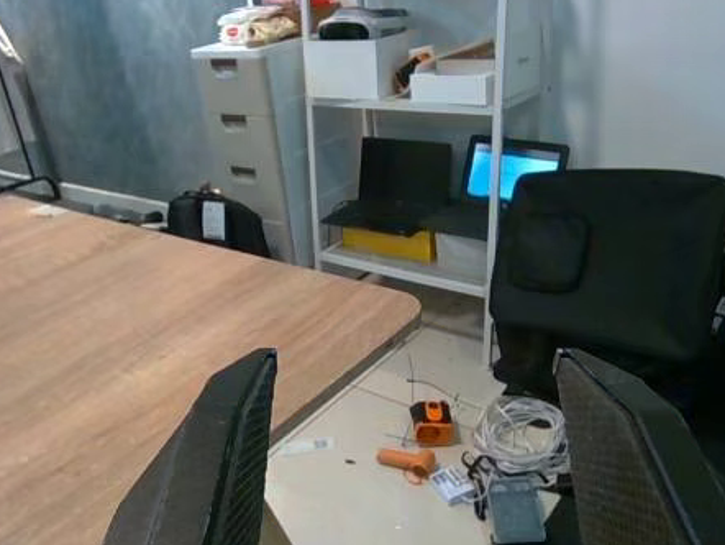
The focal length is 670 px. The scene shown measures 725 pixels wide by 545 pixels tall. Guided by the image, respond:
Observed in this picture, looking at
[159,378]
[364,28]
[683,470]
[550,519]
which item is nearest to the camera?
[683,470]

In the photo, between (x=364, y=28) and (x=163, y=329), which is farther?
(x=364, y=28)

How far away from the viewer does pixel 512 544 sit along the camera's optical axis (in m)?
1.014

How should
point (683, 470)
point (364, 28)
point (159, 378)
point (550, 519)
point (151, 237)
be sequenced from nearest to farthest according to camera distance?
1. point (683, 470)
2. point (159, 378)
3. point (151, 237)
4. point (550, 519)
5. point (364, 28)

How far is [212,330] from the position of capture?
0.452 meters

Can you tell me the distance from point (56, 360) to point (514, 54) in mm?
1133

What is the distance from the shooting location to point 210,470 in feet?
0.247

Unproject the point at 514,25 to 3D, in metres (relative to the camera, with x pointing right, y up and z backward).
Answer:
(0.298, 0.484, -1.317)

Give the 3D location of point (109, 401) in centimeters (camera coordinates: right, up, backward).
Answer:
(-14.9, -7.6, -38.7)

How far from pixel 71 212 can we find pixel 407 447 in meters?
0.783

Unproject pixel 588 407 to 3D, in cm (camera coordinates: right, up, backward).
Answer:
(3.3, -2.0, -9.6)

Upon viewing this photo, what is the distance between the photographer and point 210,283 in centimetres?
52.1

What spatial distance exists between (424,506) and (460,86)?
31.11 inches

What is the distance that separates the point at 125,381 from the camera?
0.405 m

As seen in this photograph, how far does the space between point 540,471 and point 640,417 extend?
1.162 m

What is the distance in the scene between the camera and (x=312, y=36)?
4.815 ft

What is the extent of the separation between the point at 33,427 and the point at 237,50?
127.3 centimetres

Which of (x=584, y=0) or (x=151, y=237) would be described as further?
(x=584, y=0)

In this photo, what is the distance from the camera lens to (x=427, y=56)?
4.752ft

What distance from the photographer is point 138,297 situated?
51.4 cm

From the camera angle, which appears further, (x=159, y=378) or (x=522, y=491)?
(x=522, y=491)

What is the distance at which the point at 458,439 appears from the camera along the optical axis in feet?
4.177

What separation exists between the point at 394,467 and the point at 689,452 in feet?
3.919
